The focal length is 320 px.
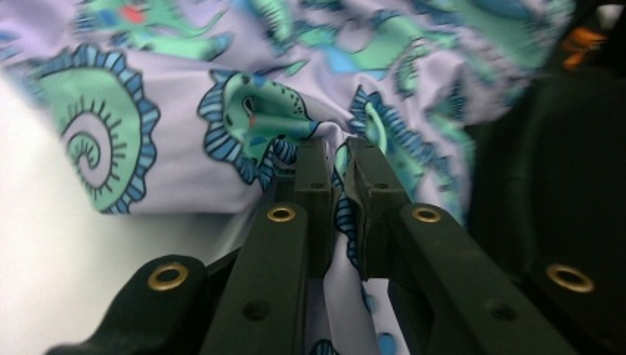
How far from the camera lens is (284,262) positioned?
60 millimetres

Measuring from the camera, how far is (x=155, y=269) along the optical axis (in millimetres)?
60

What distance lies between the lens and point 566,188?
18.7 cm

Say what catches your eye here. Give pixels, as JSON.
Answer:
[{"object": "romper", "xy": [183, 124]}]

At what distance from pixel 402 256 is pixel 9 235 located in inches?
5.11

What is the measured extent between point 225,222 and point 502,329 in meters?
0.093

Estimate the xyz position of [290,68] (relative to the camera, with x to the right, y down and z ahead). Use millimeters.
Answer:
(-10, -45, 132)

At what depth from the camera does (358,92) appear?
0.121 m

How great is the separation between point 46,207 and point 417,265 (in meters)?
0.129

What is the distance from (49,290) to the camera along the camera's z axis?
0.107 metres

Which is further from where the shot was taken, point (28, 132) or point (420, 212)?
point (28, 132)

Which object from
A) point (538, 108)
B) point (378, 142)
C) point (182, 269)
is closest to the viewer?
point (182, 269)

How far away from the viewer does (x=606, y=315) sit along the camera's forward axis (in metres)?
0.052

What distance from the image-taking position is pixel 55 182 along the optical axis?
0.120 m

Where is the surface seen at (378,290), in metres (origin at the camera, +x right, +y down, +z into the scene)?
(0.018, 0.031, 0.088)

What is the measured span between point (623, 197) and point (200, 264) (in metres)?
0.215

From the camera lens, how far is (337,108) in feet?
0.363

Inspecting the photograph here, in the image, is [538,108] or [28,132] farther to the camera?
[538,108]
